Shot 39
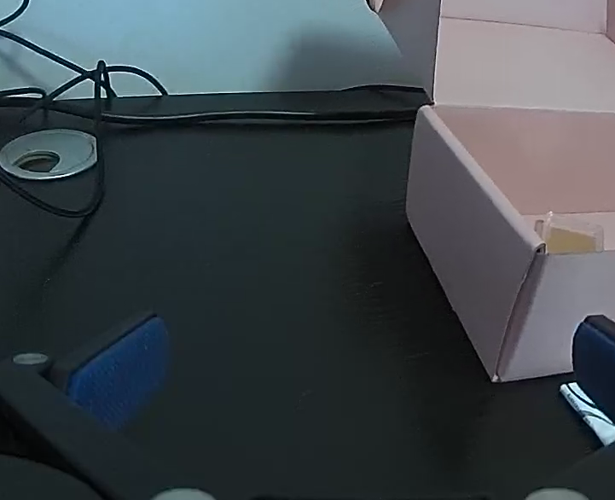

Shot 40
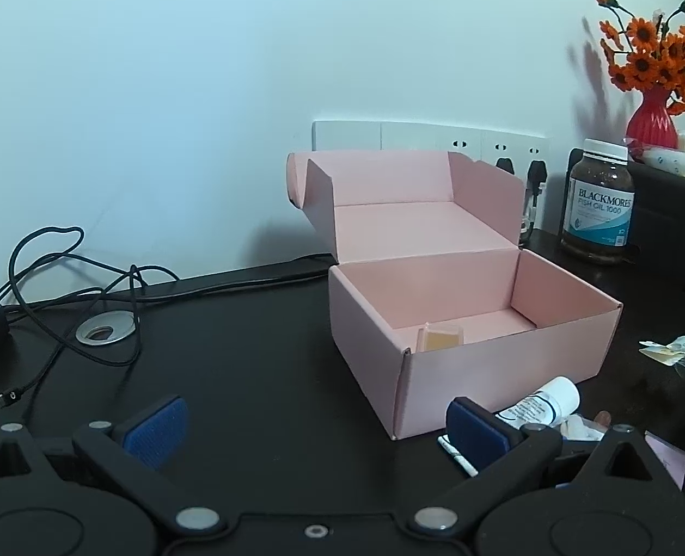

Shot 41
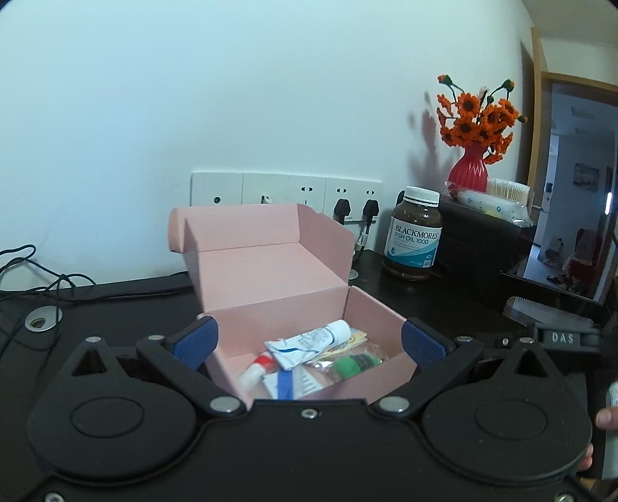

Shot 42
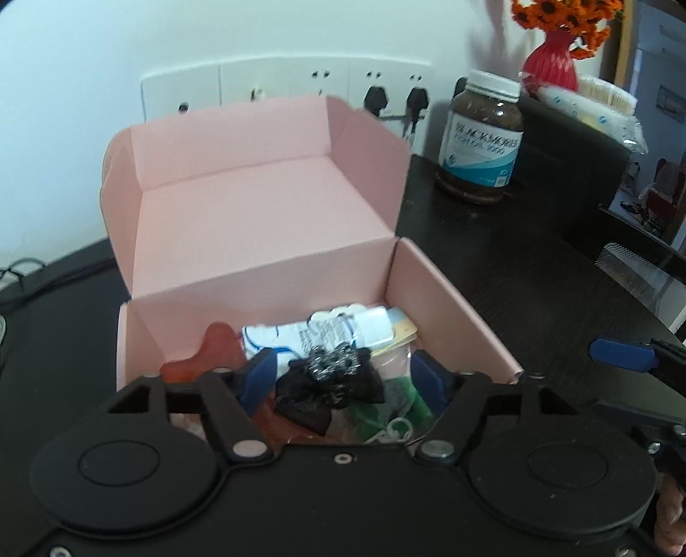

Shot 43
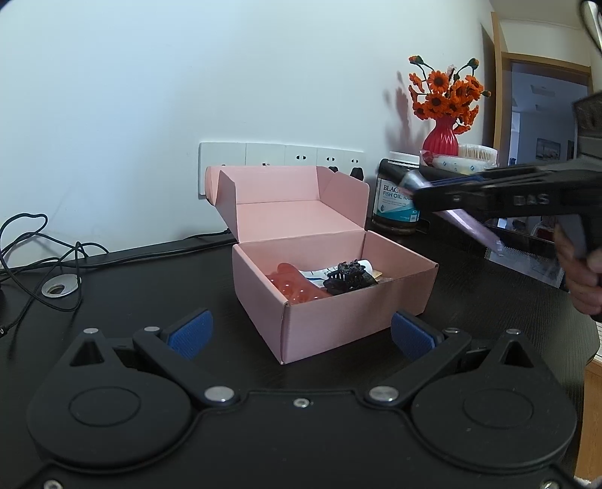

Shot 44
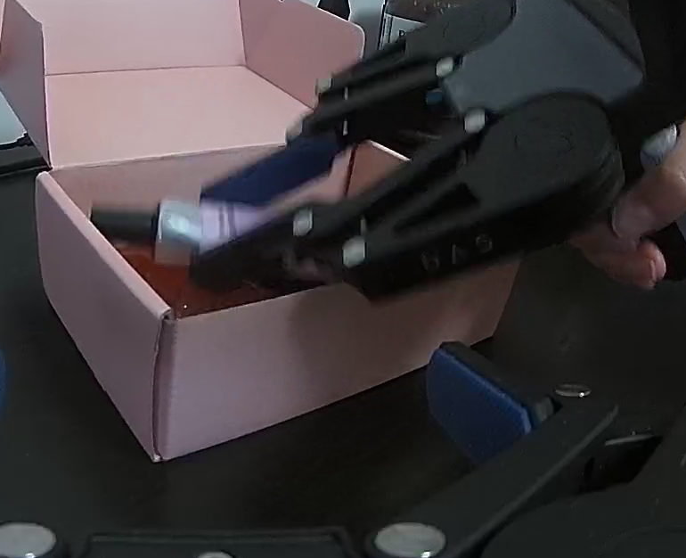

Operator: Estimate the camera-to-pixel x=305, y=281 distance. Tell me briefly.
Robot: Roughly 21.7 cm from the viewpoint.
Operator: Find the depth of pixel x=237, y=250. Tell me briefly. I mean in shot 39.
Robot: I'd say 27.4 cm.
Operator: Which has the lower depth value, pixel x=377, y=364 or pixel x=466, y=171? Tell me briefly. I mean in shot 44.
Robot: That's pixel x=466, y=171.
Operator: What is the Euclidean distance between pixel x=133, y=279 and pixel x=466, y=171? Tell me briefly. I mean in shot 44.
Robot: 10.2 cm or so.
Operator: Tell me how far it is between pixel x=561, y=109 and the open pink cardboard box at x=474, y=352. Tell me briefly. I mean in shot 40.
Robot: That's roughly 63.2 cm.
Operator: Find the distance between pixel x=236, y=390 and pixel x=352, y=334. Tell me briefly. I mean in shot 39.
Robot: About 5.2 cm apart.
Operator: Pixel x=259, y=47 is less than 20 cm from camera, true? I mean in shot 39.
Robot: Nope.
